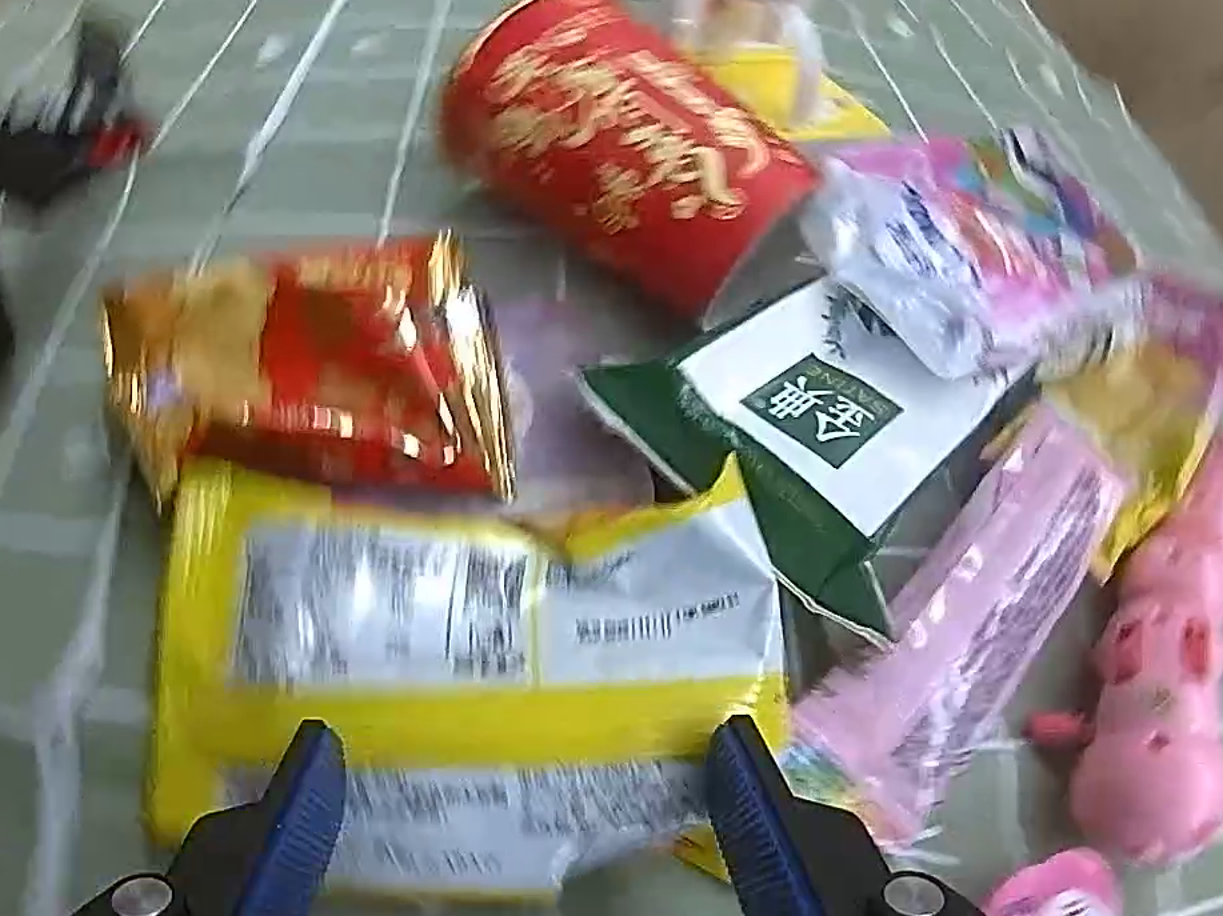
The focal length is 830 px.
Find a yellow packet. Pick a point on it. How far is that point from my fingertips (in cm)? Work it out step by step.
Where the fingertips would meet: at (532, 760), depth ~ 12.9 cm
Yellow packet: at (526, 694), depth ~ 12.8 cm
Ahead = object depth - fingertip depth = 12.8 - 12.9 = -0.1 cm
Right of the fingertips ~ -0.1 cm
Down from the fingertips ~ -1.1 cm
Distance = sqrt(ahead**2 + right**2 + down**2) = sqrt((-0.1)**2 + (-0.1)**2 + (-1.1)**2) = 1.1 cm
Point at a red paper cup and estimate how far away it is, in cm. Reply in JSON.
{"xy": [571, 103], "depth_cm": 17.2}
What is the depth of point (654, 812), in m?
0.12
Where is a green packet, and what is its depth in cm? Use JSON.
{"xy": [838, 423], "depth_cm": 15.6}
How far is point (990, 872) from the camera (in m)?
0.14
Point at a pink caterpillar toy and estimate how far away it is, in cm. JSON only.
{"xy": [1156, 778], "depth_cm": 12.1}
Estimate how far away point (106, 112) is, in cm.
15.7
